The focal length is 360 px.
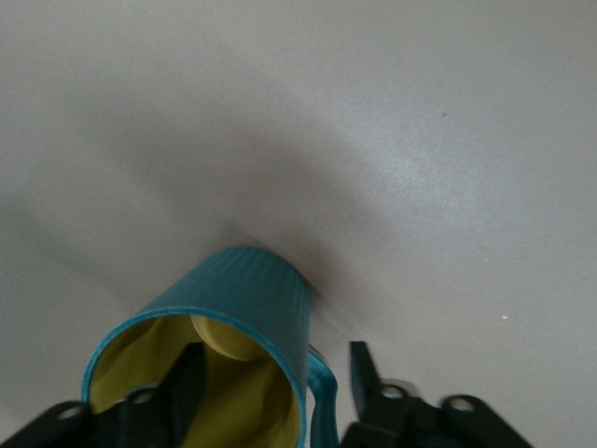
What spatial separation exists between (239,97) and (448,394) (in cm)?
20.3

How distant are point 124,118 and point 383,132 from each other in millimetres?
137

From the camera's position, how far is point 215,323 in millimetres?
209

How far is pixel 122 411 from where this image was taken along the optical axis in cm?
10.6

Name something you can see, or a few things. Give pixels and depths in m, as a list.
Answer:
- handle (322,392): 0.207 m
- cup (251,290): 0.152 m

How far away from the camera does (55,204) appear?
20.4 centimetres

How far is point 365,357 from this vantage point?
13.9 cm

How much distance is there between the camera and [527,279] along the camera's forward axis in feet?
0.631

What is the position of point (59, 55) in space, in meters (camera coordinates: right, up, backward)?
(-0.127, 0.090, -0.188)

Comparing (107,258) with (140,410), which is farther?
(107,258)

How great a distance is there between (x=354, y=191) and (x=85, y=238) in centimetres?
15.6

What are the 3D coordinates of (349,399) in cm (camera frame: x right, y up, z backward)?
(2.9, -10.4, -21.5)

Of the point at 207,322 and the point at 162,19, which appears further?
the point at 207,322

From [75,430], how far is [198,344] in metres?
0.059

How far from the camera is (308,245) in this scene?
19.8 centimetres

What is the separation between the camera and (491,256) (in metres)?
0.191

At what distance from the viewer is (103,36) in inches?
7.29

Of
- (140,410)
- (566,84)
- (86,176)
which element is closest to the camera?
(140,410)
